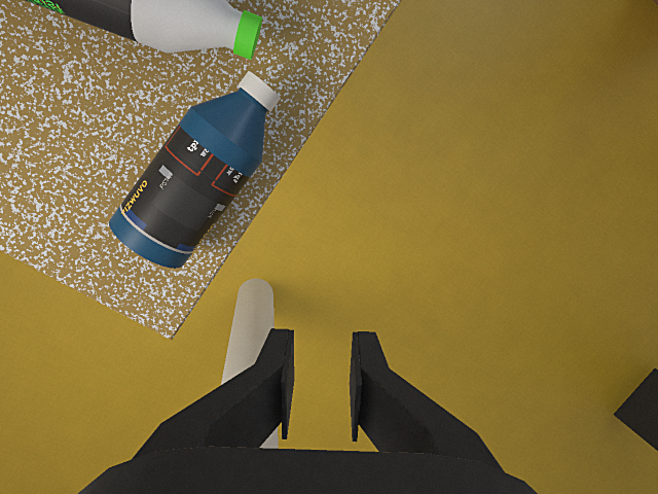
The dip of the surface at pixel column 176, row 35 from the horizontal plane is 53°.
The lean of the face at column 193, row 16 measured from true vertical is 61°.
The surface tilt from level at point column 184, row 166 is 16°.
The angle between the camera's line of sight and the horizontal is 73°.
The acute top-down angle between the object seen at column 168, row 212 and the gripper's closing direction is 53°.
